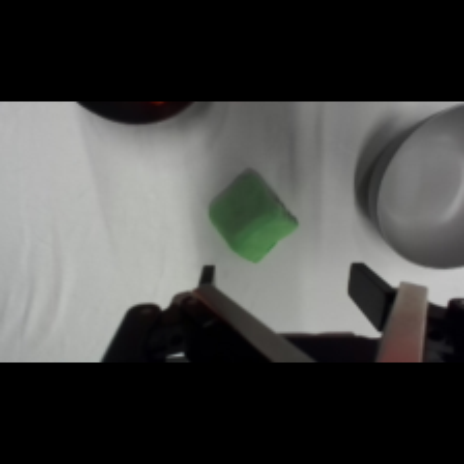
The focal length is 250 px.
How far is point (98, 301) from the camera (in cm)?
37.0
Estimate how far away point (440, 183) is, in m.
0.313
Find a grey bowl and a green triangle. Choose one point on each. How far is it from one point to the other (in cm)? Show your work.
Grey bowl: at (419, 187), depth: about 31.5 cm
Green triangle: at (251, 216), depth: about 29.2 cm
Difference across the image: about 21.6 cm
Depth difference = 31.5 - 29.2 = 2.3 cm
Total distance = sqrt(difference across the image^2 + depth difference^2) = sqrt(21.6^2 + 2.3^2) = 21.7 cm
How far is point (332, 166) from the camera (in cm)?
31.2
